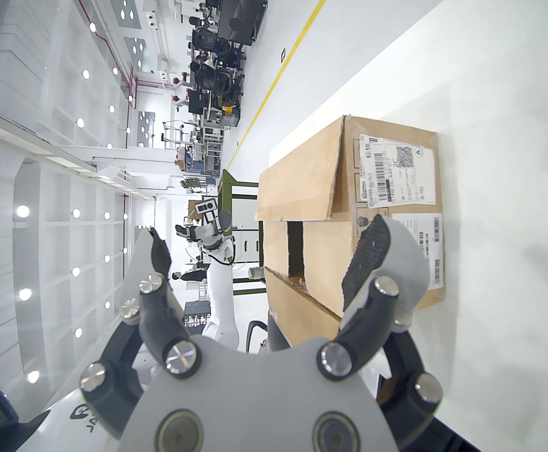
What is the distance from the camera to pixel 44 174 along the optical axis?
3940 mm

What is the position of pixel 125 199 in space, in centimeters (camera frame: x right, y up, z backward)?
(-474.5, 64.8, -677.1)

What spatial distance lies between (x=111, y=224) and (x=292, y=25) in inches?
268.41

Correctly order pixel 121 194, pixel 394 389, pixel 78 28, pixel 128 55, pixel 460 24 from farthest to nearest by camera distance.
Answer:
1. pixel 121 194
2. pixel 128 55
3. pixel 78 28
4. pixel 460 24
5. pixel 394 389

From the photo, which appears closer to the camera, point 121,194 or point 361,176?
point 361,176

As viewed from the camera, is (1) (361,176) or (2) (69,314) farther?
(2) (69,314)

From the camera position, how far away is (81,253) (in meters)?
4.87

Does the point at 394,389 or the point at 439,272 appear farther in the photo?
the point at 439,272

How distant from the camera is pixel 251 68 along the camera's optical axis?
382.6cm

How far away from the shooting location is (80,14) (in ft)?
11.97

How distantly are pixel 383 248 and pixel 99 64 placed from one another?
7154mm

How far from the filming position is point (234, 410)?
44mm

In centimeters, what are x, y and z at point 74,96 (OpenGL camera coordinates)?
(-409.7, 261.1, -404.5)

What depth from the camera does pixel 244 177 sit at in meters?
3.81

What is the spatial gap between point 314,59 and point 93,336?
24.397ft

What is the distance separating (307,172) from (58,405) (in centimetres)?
56.1

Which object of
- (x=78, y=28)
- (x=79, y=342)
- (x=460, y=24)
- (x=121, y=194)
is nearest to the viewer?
(x=460, y=24)

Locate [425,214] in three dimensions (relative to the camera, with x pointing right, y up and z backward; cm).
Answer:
(21.2, 0.6, -25.8)

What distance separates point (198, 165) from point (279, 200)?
6051 millimetres

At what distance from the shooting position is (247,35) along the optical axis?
10.807ft

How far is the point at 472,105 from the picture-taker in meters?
0.22

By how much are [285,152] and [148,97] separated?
7179 millimetres

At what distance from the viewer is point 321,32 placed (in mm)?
1648
